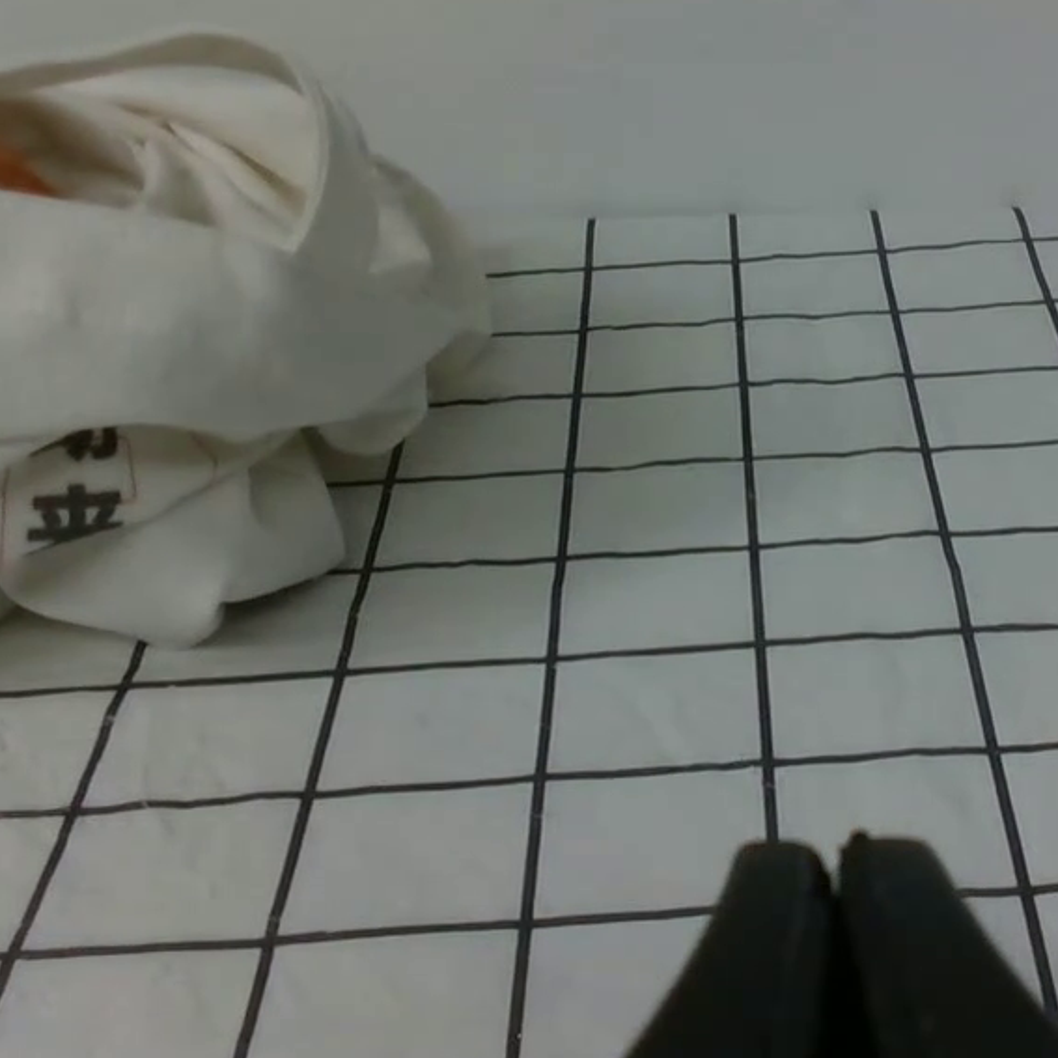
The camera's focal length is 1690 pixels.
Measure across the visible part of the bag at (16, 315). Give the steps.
Real size ≈ 11.9 cm
Endpoints: (7, 67), (28, 611)
Size in the image = √((28 − 7)² + (611 − 67)²) = 544 px
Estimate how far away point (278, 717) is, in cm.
36.8
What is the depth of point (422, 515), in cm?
43.3
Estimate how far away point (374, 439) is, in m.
0.41
